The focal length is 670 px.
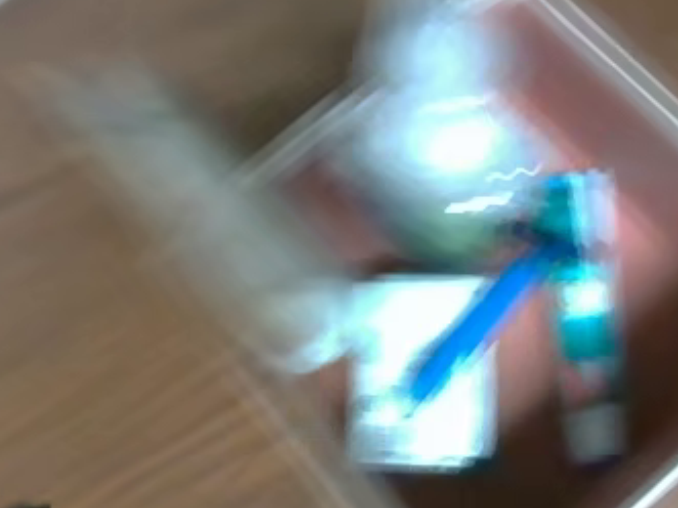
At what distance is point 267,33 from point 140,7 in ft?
0.270

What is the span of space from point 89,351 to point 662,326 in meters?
0.296

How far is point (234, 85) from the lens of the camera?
1.280 feet

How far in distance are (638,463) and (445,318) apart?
10.3 cm

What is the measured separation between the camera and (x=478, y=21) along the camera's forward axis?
293mm

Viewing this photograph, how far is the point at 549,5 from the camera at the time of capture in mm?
276

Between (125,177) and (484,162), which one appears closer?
(484,162)

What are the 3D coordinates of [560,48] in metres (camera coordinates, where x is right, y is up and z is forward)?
(0.094, 0.087, 0.286)

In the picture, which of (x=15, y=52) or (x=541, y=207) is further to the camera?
(x=15, y=52)

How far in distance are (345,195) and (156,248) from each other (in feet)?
0.354

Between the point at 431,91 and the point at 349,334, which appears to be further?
the point at 349,334

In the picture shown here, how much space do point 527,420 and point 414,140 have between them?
165mm

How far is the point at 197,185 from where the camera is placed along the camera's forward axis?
0.377 metres

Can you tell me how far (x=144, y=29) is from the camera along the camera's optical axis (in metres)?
0.409

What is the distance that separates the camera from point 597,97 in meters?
0.288

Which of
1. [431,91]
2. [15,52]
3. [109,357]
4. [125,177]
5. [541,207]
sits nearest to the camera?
[431,91]

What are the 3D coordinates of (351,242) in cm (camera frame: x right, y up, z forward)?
(0.7, 0.5, 35.1)

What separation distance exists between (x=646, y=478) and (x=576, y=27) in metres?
0.176

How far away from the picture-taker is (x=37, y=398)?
13.95 inches

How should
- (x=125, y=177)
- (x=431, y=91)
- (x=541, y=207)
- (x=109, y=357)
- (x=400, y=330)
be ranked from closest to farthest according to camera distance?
(x=431, y=91)
(x=400, y=330)
(x=541, y=207)
(x=109, y=357)
(x=125, y=177)

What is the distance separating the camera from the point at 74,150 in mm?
393

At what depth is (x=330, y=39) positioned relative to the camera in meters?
0.390

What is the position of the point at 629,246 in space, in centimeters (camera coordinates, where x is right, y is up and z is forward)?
(14.7, 0.3, 33.3)
